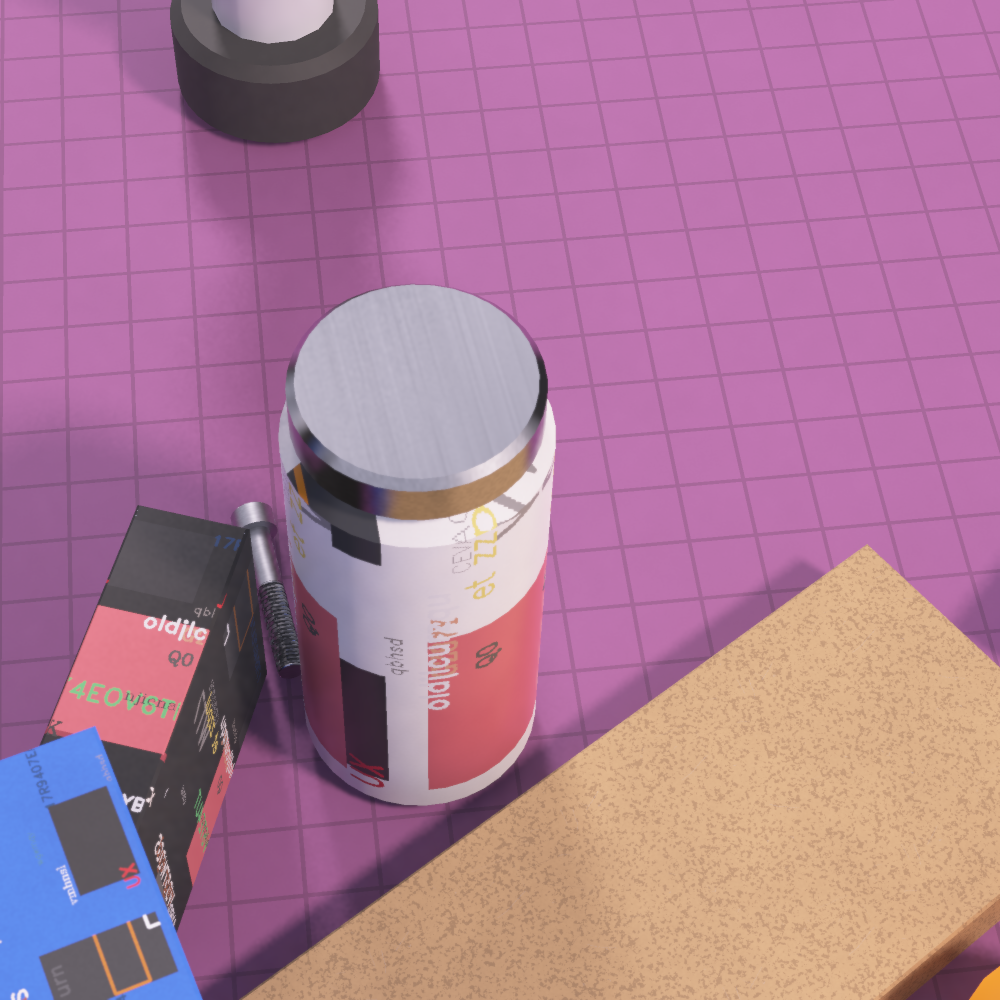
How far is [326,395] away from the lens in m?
0.490

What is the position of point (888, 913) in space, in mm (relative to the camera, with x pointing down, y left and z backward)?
(104, -98, -559)

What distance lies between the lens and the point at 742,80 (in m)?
0.762

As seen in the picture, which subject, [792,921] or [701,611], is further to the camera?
[701,611]

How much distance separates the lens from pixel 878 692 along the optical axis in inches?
23.46

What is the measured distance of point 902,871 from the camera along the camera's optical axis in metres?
0.566

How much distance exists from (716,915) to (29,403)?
0.266m

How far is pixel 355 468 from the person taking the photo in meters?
0.480

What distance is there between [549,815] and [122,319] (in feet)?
0.742

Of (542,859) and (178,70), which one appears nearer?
(542,859)

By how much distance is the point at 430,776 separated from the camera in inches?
22.89

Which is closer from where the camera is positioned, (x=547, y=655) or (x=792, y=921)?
(x=792, y=921)

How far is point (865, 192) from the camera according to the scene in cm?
73.4

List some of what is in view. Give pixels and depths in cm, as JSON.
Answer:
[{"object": "box", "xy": [171, 682], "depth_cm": 53.6}]

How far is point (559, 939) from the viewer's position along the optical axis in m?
0.553

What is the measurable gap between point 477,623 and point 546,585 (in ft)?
0.391

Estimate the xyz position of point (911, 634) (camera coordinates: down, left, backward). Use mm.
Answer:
(37, -112, -606)

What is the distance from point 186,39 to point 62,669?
221 mm
